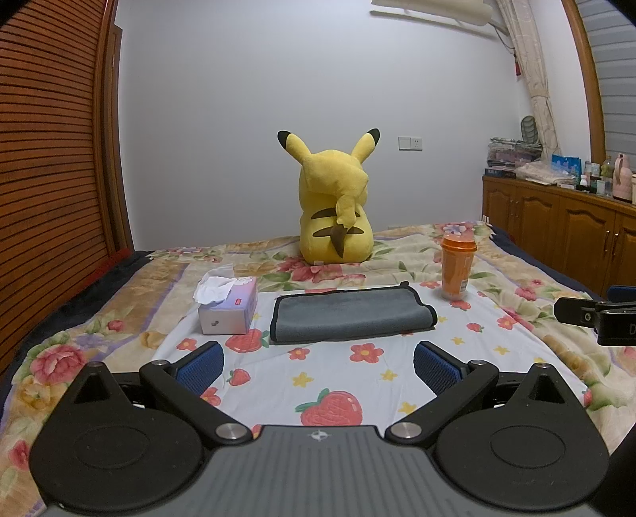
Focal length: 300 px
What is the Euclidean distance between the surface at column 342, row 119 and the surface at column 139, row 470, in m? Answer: roughly 1.95 m
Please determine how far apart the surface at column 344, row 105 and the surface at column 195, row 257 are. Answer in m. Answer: It comes to 1.35 m.
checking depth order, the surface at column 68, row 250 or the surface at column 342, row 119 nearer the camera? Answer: The surface at column 68, row 250 is nearer.
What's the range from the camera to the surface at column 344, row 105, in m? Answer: About 1.65 m.
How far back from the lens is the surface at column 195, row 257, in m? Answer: Its depth is about 1.00 m.
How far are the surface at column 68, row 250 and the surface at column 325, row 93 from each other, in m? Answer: Roughly 1.65 m in a straight line.
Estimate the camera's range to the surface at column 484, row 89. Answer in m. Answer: It's 1.62 m away.
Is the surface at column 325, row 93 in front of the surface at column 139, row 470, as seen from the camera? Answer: no
